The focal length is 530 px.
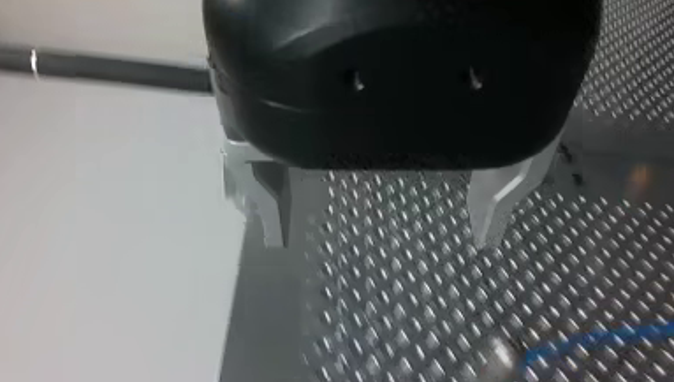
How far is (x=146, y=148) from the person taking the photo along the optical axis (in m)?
0.49

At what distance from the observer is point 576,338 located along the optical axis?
1.179ft

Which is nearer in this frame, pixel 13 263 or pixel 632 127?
pixel 13 263

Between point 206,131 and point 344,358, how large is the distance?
0.924 ft

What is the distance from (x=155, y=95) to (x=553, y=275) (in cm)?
41.6

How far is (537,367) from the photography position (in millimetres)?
340

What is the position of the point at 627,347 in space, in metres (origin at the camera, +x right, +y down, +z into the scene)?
(0.197, 0.106, 0.358)

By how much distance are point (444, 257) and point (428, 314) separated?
52 millimetres

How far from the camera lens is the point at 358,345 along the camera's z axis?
1.112 ft

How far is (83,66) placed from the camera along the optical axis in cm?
58.4

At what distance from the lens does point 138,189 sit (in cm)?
45.0

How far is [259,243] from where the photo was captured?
1.289ft

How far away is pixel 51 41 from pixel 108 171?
29.2 cm

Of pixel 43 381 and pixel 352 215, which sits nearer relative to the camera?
pixel 43 381

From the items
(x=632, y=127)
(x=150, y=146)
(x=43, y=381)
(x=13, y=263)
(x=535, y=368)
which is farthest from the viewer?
(x=632, y=127)

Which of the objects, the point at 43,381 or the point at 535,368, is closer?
the point at 43,381

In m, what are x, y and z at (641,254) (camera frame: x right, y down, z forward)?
(0.243, 0.051, 0.424)

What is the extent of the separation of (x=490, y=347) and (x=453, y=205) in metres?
0.13

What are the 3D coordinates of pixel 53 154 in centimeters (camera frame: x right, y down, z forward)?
(-24.6, -3.2, 47.1)

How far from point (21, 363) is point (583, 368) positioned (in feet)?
1.14

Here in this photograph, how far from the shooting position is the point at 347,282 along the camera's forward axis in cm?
37.5

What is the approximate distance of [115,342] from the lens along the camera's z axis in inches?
12.94

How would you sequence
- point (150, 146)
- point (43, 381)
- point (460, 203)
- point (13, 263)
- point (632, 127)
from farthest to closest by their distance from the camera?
point (632, 127), point (150, 146), point (460, 203), point (13, 263), point (43, 381)
